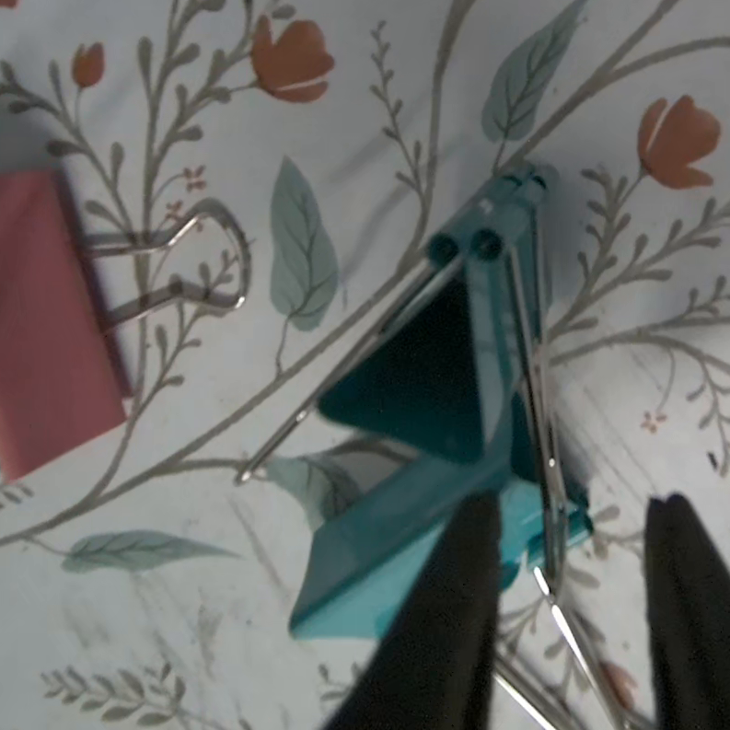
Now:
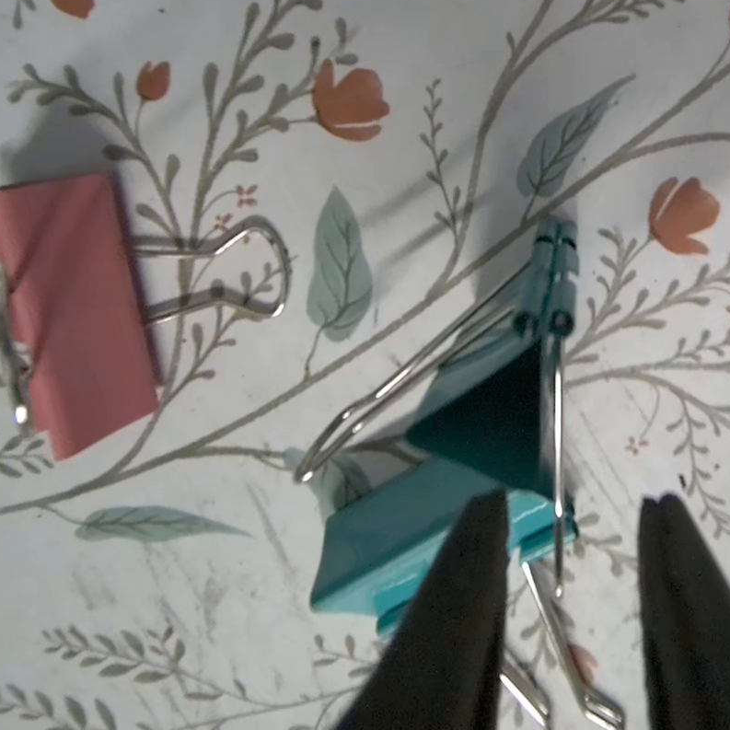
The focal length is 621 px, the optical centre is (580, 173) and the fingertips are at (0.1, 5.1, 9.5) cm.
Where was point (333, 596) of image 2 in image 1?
[312, 620]
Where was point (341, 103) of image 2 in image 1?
[283, 62]
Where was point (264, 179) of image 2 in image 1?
[211, 158]
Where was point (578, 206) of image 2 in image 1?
[555, 146]
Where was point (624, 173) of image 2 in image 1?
[604, 101]
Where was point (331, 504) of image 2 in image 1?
[320, 515]
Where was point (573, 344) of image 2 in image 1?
[567, 308]
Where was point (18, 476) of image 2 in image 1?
[0, 507]
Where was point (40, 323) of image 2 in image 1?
out of view
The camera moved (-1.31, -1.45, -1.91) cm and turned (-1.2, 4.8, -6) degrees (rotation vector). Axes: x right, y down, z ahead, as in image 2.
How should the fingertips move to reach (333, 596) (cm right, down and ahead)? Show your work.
In image 1: (312, 620)
Lens distortion: small
Corrected for the turn = (312, 620) rotated by (1.2, -4.8, 6) degrees = (206, 586)
Shift in x = 206 − 333 = -127 px
Pixels from centre = 206 − 580 = -374 px
Depth = (focal length × move right − pixels from centre × move ahead) / shift = (621 × (-1.31) − (-374) × (-1.91)) / (-127) = (-813.51 − 714.34) / (-127) = -1527.85 / (-127) = 12.0 cm
Right of the camera ≈ -4.8 cm
Down from the camera ≈ 7.6 cm
From the fingertips = (right, down, depth) − fingertips = (-4.8, 7.6, 12.0) − (0.1, 5.1, 9.5) = (-4.9, 2.5, 2.5) cm
Would closing now pinch that exact spot? no
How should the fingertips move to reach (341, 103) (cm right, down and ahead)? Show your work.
In image 1: (283, 62)
Lens distortion: small
Corrected for the turn = (283, 62) rotated by (1.2, -4.8, 6) degrees = (230, 8)
Shift in x = 230 − 341 = -111 px
Pixels from centre = 230 − 580 = -350 px
Depth = (focal length × move right − pixels from centre × move ahead) / shift = (621 × (-1.31) − (-350) × (-1.91)) / (-111) = (-813.51 − 668.5) / (-111) = -1482.01 / (-111) = 13.4 cm
Right of the camera = (x − centre x) × depth / focal length = (341 − 580) × 13.4 / 621 = -5.2 cm
Down from the camera = (y − centre y) × depth / focal length = (103 − 173) × 13.4 / 621 = -1.5 cm
From the fingertips = (right, down, depth) − fingertips = (-5.2, -1.5, 13.4) − (0.1, 5.1, 9.5) = (-5.3, -6.6, 3.9) cm
Would closing now pinch that exact spot? no
